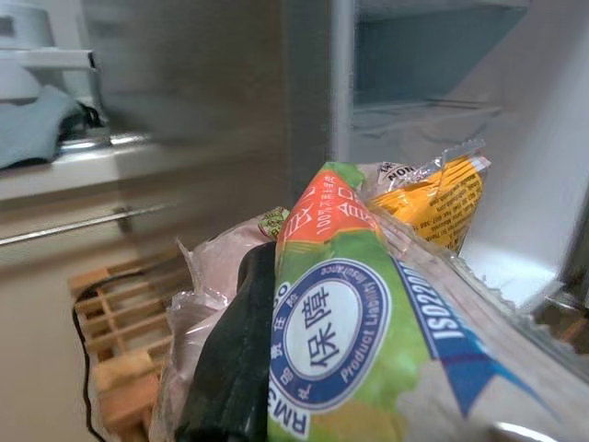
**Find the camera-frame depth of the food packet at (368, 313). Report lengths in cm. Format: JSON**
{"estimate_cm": 6.0}

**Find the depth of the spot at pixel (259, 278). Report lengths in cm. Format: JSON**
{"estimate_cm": 7.5}

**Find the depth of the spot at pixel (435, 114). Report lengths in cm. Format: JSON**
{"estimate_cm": 48.3}

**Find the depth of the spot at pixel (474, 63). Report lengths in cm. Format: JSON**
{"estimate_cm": 44.4}

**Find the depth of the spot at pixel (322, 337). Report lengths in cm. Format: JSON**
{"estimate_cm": 6.1}

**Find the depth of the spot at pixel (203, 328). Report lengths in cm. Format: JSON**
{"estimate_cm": 9.1}

